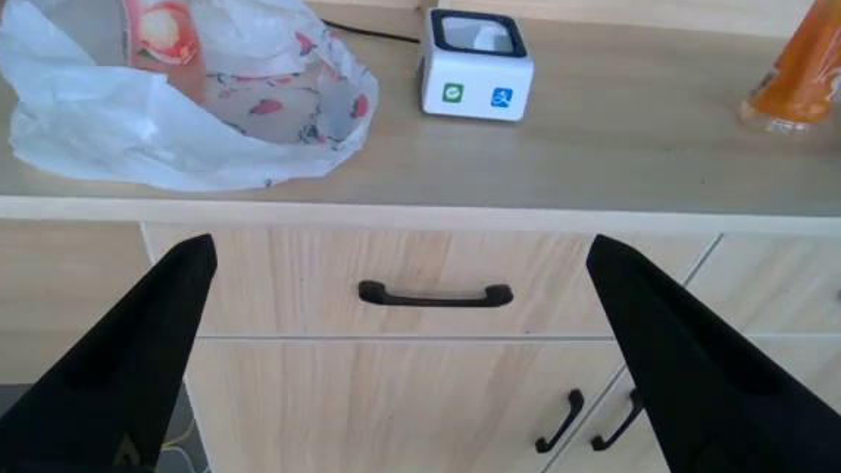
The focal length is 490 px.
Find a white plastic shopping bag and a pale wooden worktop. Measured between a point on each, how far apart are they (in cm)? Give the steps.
White plastic shopping bag: pixel (121, 121), depth ≈ 28.1 cm
Pale wooden worktop: pixel (606, 157), depth ≈ 44.1 cm
Gap across the image ≈ 36.0 cm
Depth gap = 44.1 − 28.1 = 16.0 cm
Total distance = √(gap across the image² + depth gap²) = √(36.0² + 16.0²) = 39.4 cm
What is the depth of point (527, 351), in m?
0.49
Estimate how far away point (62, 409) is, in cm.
7.4
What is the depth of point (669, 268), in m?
0.42
